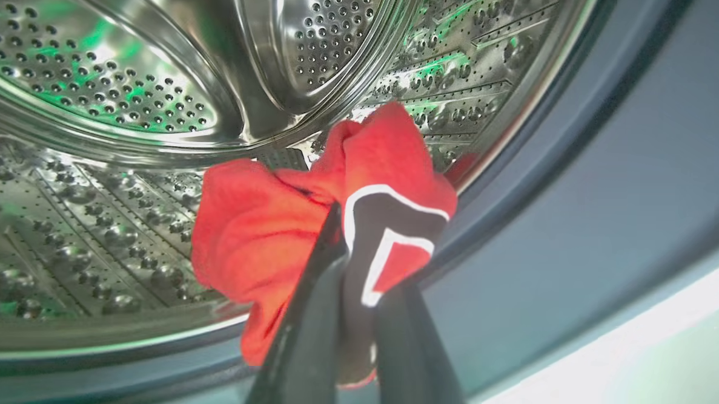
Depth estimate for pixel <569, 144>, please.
Maybe 5.3 inches.

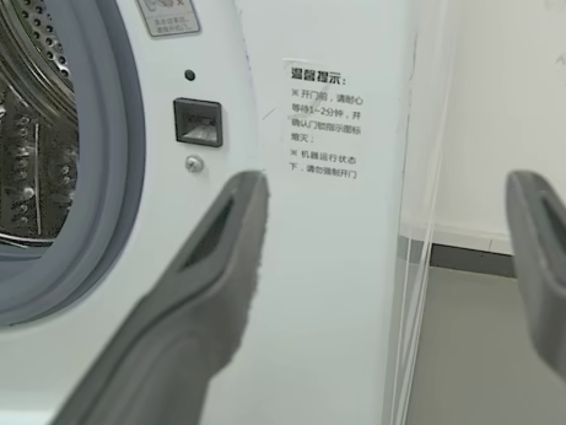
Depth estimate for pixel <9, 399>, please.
Maybe 17.8 inches.

